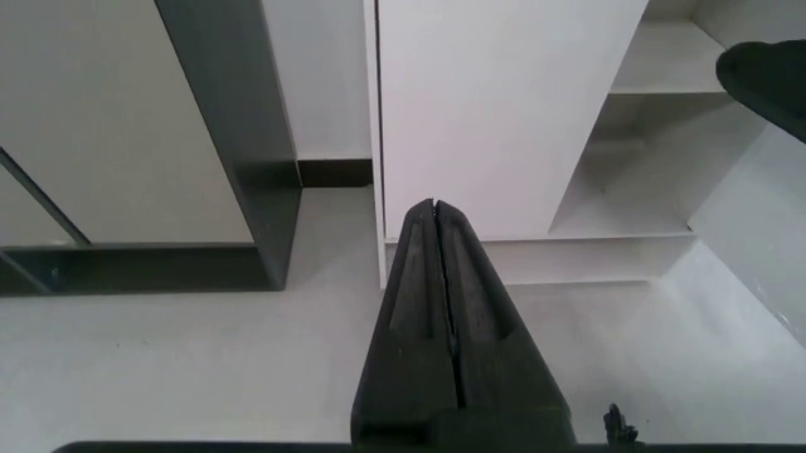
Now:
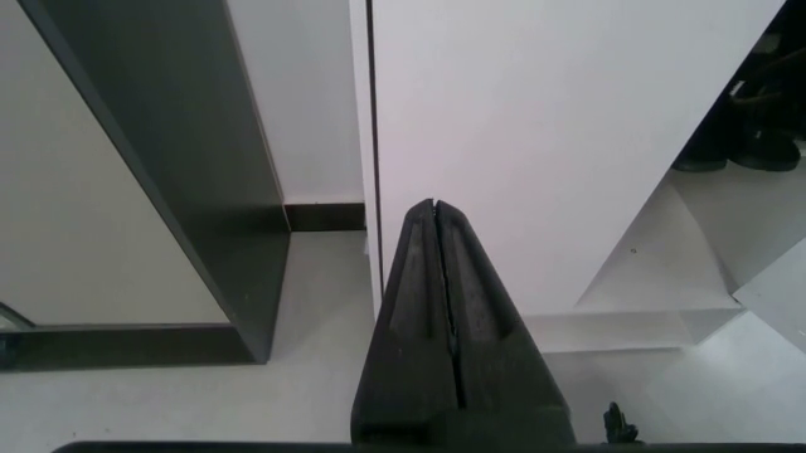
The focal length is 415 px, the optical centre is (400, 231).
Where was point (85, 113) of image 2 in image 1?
[163, 35]
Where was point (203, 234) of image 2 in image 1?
[238, 156]
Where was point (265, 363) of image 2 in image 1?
[282, 290]
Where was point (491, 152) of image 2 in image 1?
[469, 72]
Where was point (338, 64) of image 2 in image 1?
[347, 28]
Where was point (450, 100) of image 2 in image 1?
[435, 25]
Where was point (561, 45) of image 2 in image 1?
out of view
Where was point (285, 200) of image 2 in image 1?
[298, 156]
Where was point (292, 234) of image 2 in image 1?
[304, 190]
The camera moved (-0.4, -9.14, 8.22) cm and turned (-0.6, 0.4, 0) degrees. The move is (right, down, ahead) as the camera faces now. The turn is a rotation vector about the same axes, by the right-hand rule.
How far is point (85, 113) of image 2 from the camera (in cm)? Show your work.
Same point in image 1: (163, 35)
Lens distortion: small
Without the rotation = (163, 35) rotated by (0.6, -0.4, 0) degrees = (158, 29)
Parallax in y = 29 - 113 = -84 px
Pixels from centre = 29 - 231 = -202 px
Depth = (focal length · move down - pixels from centre · move ahead) / parallax = (415 · (-9.14) - (-202) · 8.22) / (-84) = (-3793.1 - (-1660.44)) / (-84) = -2132.66 / (-84) = 25.4 cm
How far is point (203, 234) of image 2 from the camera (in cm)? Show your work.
Same point in image 1: (238, 156)
Lens distortion: small
Without the rotation = (238, 156) rotated by (0.6, -0.4, 0) degrees = (234, 151)
Parallax in y = 151 - 234 = -83 px
Pixels from centre = 151 - 231 = -80 px
Depth = (focal length · move down - pixels from centre · move ahead) / parallax = (415 · (-9.14) - (-80) · 8.22) / (-83) = (-3793.1 - (-657.6)) / (-83) = -3135.5 / (-83) = 37.8 cm
